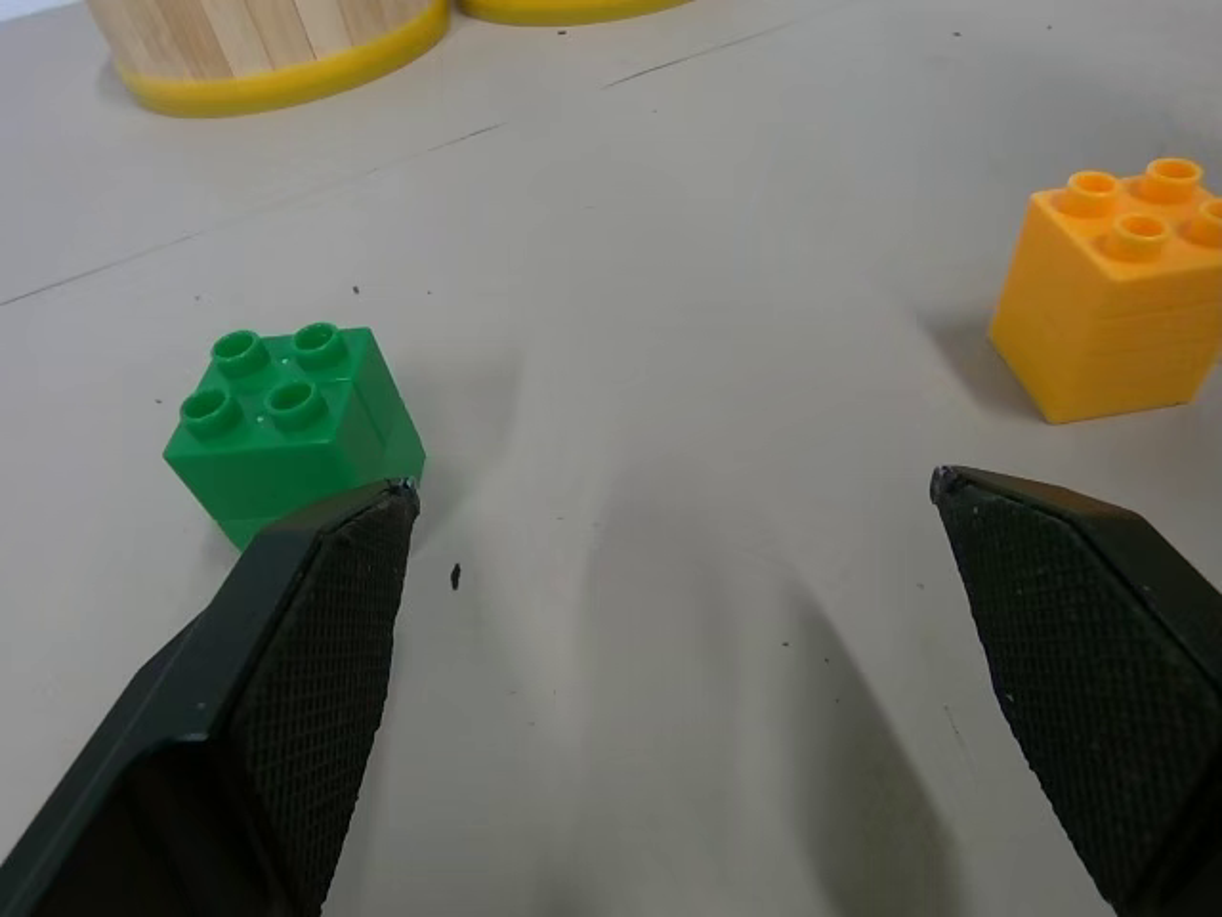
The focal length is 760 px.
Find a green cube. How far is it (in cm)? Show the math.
Location: (291, 426)
Opposite edges: (172, 467), (391, 378)
Apparent size = √((391 − 172)² + (467 − 378)²) = 236 px
Physical size ≈ 4.2 cm
Distance from the camera = focal length × physical size / apparent size = 760 × 4.2 / 236 = 13.5 cm
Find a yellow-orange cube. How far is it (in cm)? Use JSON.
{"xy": [1117, 291], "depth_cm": 13.1}
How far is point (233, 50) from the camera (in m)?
0.313
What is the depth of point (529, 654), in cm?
13.2
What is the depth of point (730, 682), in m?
0.123
